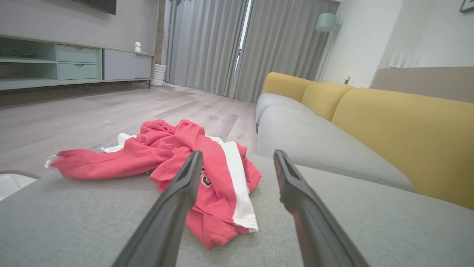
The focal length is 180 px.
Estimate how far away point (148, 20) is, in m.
2.765
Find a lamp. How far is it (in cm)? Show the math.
Pixel: (325, 22)
Edge pixels: (316, 21), (336, 24)
Span in pixels = sqrt((336 - 316)^2 + (24 - 21)^2) = 20 px
True span ≈ 28.5 cm
Distance = focal length * true span / span in pixels = 180 * 28.5 / 20 = 256.5 cm
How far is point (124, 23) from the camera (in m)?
2.346
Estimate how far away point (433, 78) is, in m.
1.056
